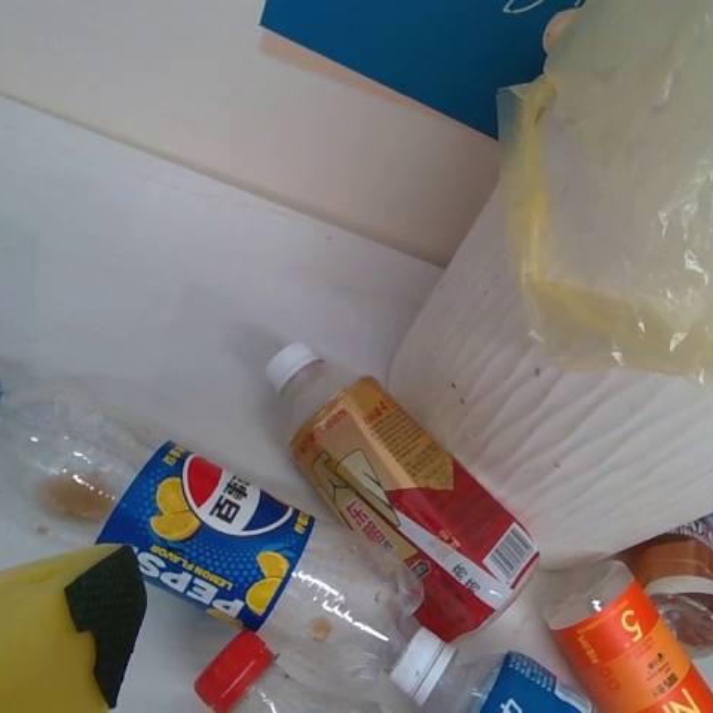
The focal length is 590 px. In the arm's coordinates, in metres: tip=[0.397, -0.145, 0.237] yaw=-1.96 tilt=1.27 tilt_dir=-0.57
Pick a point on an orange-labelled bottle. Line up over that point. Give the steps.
Orange-labelled bottle: pixel (629, 646)
Spot straight below the gripper: below the picture
Offset right in the picture ≈ 0.210 m
Offset up in the picture ≈ 0.065 m
Picture right, in the arm's axes = (cos(yaw), sin(yaw)) = (cos(-1.96), sin(-1.96)) = (-0.379, -0.925)
Picture up, in the arm's axes = (-sin(yaw), cos(yaw)) = (0.925, -0.379)
Move = offset right × picture right + offset up × picture up = 0.210 × (-0.379, -0.925) + 0.065 × (0.925, -0.379) = (-0.019, -0.219) m
New position = tip + move = (0.397, -0.145) + (-0.019, -0.219) = (0.378, -0.364) m
Distance to move = √((-0.019)² + (-0.219)²) = 0.220 m
Lined up already (within 0.02 m)? 0.220 ≥ 0.02, so no
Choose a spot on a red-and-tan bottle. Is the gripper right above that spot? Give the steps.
Red-and-tan bottle: pixel (407, 498)
Spot straight below the gripper: below the picture
Offset right in the picture ≈ 0.073 m
Offset up in the picture ≈ 0.113 m
Picture right, in the arm's axes = (cos(yaw), sin(yaw)) = (cos(-1.96), sin(-1.96)) = (-0.379, -0.925)
Picture up, in the arm's axes = (-sin(yaw), cos(yaw)) = (0.925, -0.379)
Move = offset right × picture right + offset up × picture up = 0.073 × (-0.379, -0.925) + 0.113 × (0.925, -0.379) = (0.077, -0.110) m
New position = tip + move = (0.397, -0.145) + (0.077, -0.110) = (0.474, -0.255) m
Distance to move = √(0.077² + (-0.110)²) = 0.134 m
Lined up (within 0.02 m)? 0.134 ≥ 0.02, so no
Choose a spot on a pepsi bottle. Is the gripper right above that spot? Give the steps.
Pepsi bottle: pixel (214, 526)
Spot straight below the gripper: below the picture
Offset right in the picture ≈ -0.014 m
Offset up in the picture ≈ 0.077 m
Picture right, in the arm's axes = (cos(yaw), sin(yaw)) = (cos(-1.96), sin(-1.96)) = (-0.379, -0.925)
Picture up, in the arm's axes = (-sin(yaw), cos(yaw)) = (0.925, -0.379)
Move = offset right × picture right + offset up × picture up = -0.014 × (-0.379, -0.925) + 0.077 × (0.925, -0.379) = (0.077, -0.016) m
New position = tip + move = (0.397, -0.145) + (0.077, -0.016) = (0.474, -0.161) m
Distance to move = √(0.077² + (-0.016)²) = 0.079 m
Lined up (within 0.02 m)? 0.079 ≥ 0.02, so no
